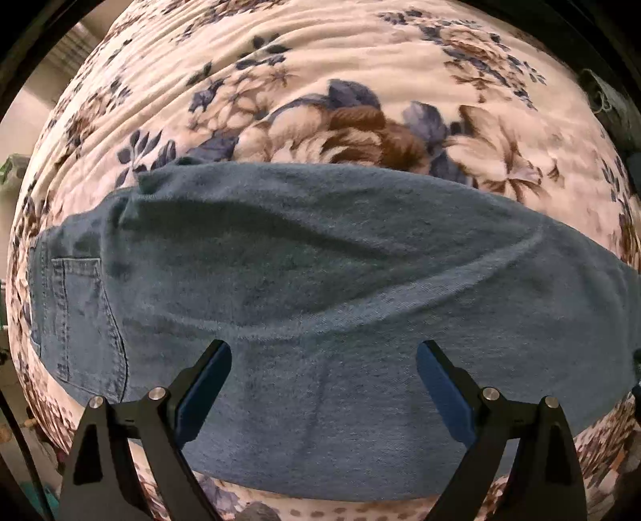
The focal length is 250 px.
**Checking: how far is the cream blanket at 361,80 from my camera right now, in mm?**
Roughly 163 millimetres.

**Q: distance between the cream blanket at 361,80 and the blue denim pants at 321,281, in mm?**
My estimate is 174 millimetres.

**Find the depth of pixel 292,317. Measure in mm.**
Looks like 141 millimetres.

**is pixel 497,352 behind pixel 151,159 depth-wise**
Nope

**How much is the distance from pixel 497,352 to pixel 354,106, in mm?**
About 207 millimetres.

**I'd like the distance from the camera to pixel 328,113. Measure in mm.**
Roughly 161 millimetres from the viewpoint.

